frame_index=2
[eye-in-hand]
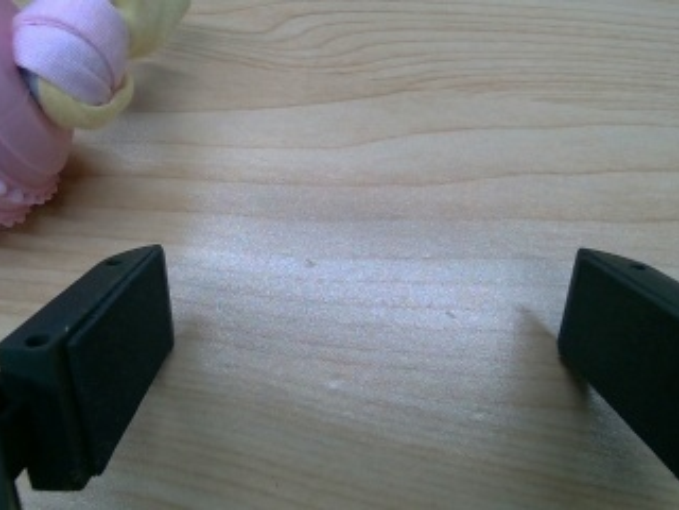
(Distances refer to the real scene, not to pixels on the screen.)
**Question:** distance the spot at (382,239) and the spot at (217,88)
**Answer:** 67 millimetres

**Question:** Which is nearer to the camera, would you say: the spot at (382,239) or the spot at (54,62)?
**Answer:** the spot at (54,62)

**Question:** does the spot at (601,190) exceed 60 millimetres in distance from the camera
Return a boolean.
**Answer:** true

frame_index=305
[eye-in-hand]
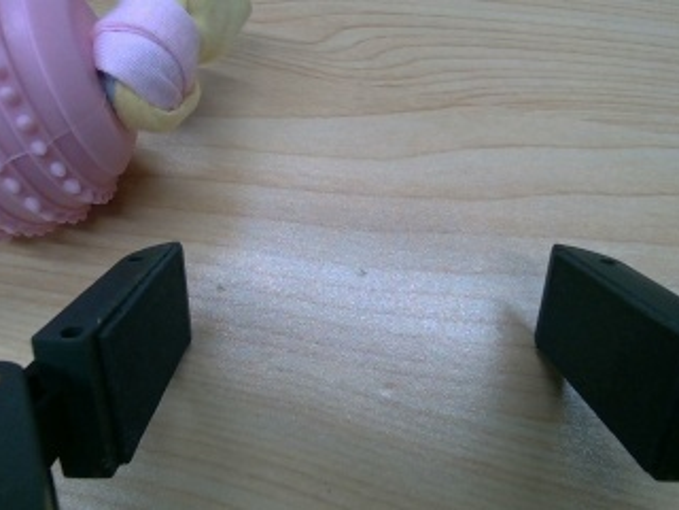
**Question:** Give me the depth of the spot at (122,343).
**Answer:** 63 millimetres

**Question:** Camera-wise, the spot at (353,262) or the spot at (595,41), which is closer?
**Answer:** the spot at (353,262)

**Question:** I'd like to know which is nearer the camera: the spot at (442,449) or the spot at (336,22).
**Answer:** the spot at (442,449)

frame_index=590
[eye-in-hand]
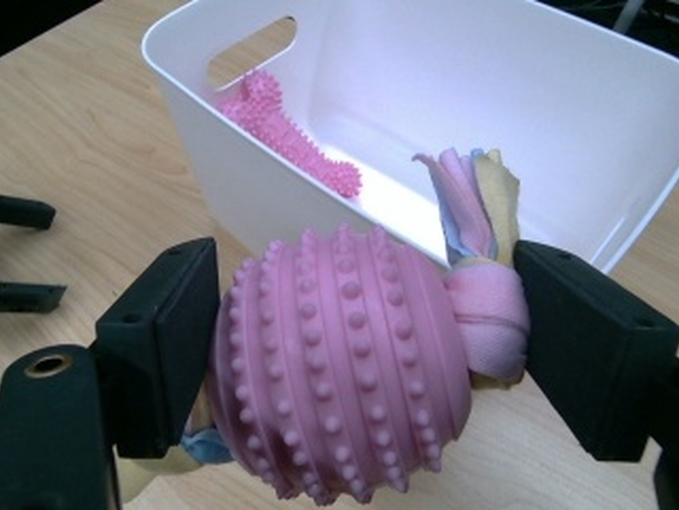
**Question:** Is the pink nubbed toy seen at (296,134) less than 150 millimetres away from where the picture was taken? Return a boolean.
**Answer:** false

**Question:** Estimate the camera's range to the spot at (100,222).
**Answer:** 365 millimetres

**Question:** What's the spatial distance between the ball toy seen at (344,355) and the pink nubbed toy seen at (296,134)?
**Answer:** 275 millimetres

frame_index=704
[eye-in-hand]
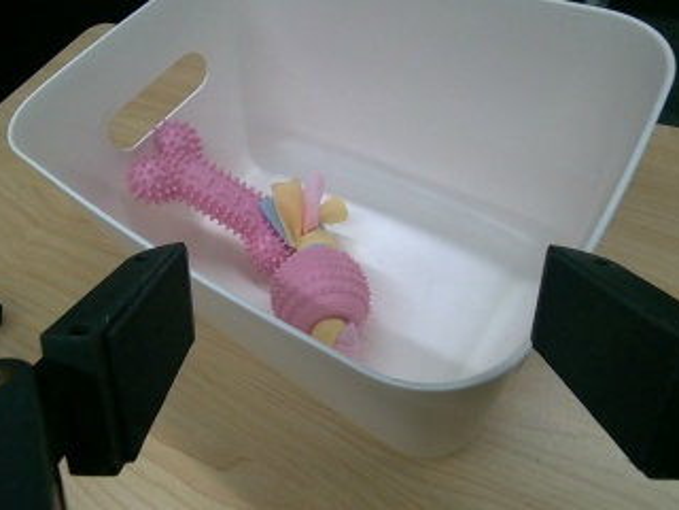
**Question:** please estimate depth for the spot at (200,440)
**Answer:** 269 millimetres

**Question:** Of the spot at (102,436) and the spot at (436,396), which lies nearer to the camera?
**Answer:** the spot at (102,436)

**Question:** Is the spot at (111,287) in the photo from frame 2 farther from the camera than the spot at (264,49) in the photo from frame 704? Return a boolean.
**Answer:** false

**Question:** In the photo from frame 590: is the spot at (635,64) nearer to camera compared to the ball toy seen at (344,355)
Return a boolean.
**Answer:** false

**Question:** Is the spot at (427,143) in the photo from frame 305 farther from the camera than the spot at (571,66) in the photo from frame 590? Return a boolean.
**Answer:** false

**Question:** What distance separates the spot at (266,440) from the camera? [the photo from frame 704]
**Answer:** 263 millimetres

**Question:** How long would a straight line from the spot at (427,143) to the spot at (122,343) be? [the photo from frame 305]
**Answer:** 93 millimetres

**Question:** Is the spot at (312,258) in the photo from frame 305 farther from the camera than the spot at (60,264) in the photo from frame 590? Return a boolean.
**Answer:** false

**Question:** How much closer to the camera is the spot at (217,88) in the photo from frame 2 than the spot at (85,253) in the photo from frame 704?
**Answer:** 234 millimetres

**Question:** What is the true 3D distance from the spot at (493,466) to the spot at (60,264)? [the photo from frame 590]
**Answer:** 329 millimetres

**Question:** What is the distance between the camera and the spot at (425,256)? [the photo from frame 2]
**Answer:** 107 millimetres

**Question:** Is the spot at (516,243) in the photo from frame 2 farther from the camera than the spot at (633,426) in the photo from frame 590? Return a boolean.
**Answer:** true

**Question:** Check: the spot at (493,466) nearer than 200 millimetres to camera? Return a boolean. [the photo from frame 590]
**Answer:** false

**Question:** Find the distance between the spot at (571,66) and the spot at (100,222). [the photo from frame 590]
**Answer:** 350 millimetres

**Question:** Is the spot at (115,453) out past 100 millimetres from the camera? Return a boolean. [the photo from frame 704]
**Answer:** false

